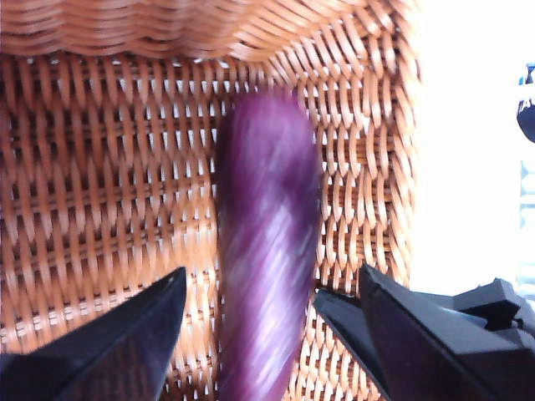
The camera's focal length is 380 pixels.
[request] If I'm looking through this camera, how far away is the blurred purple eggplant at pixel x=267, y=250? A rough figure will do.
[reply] 162 mm.
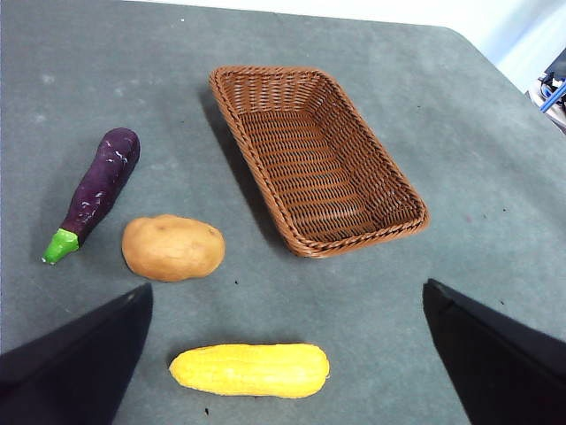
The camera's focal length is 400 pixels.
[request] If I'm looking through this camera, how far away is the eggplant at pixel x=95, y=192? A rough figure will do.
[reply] 384 mm.
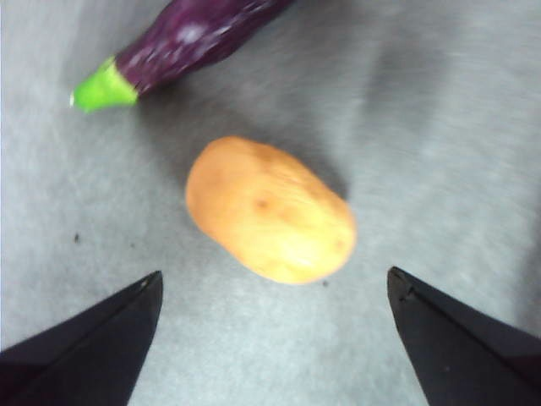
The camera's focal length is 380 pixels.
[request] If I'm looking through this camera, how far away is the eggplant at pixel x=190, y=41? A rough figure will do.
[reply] 175 mm.
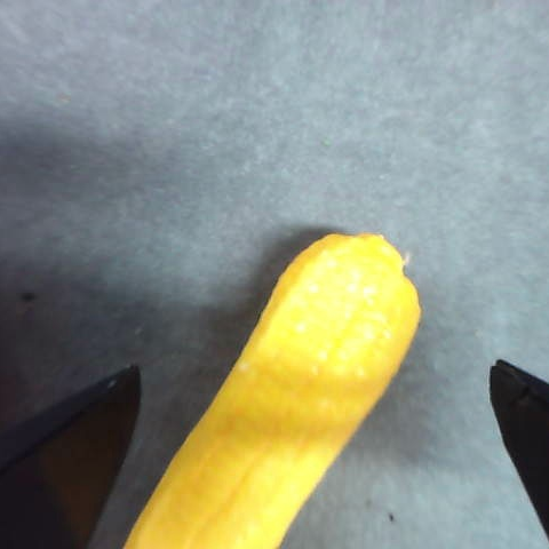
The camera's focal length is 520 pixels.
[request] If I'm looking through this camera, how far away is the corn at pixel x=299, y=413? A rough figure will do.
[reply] 135 mm.
